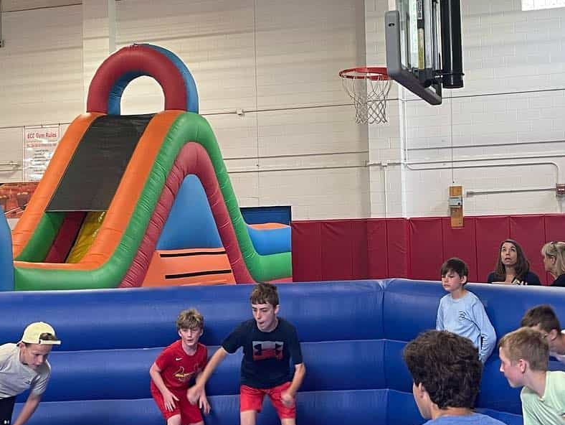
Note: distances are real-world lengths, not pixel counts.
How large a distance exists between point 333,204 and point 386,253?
1.34 metres

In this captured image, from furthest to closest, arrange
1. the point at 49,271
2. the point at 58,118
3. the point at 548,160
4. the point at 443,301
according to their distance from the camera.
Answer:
1. the point at 58,118
2. the point at 548,160
3. the point at 49,271
4. the point at 443,301

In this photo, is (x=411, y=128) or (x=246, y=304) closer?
(x=246, y=304)

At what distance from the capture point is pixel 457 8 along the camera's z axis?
6.94m

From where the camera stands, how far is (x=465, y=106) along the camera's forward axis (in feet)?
51.5

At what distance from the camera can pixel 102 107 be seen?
10.5 meters

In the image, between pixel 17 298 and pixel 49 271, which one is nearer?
pixel 17 298

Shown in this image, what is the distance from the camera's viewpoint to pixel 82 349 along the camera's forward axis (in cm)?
611

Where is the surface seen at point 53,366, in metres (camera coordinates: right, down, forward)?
(-1.44, 0.96, 6.05)

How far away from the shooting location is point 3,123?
60.8 feet

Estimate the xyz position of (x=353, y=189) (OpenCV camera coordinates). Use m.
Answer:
(1.21, -0.39, 16.41)

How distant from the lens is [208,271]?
33.5 feet

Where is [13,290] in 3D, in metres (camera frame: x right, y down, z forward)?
(-2.12, 0.61, 7.60)

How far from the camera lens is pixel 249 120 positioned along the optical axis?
56.1 feet

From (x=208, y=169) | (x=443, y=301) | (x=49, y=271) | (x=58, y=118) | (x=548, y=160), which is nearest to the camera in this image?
(x=443, y=301)

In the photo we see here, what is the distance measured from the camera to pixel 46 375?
16.6ft

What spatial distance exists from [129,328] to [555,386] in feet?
10.5

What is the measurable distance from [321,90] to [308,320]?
10948mm

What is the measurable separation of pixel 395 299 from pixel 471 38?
10.4 m

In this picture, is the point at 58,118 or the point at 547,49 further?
the point at 58,118

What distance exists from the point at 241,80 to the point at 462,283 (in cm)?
1223

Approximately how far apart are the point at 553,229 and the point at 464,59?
10.1ft

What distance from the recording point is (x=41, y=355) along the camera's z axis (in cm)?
478
